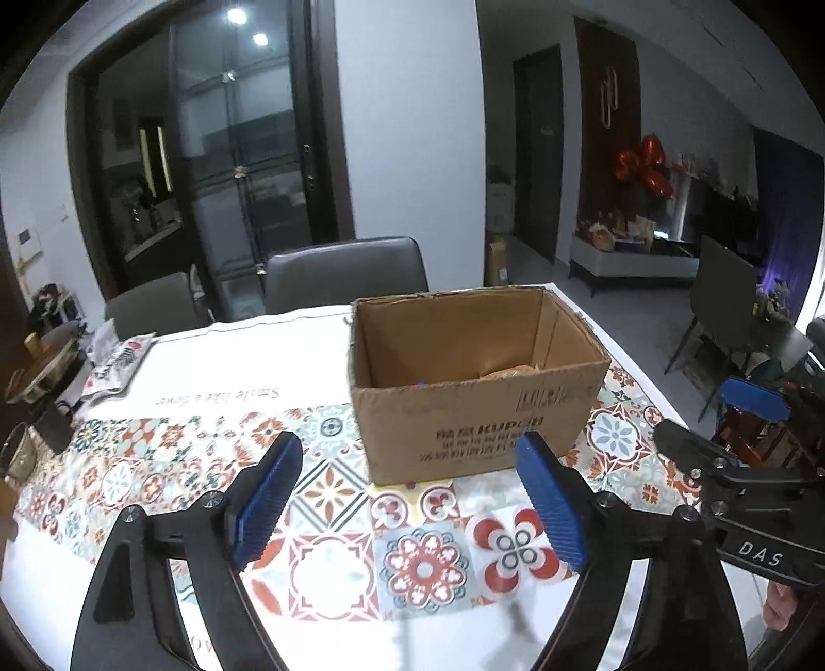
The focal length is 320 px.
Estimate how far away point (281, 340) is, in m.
0.57
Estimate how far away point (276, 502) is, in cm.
8.8
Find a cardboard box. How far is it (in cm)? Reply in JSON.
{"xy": [431, 420], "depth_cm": 25.7}
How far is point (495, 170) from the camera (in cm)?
311.5
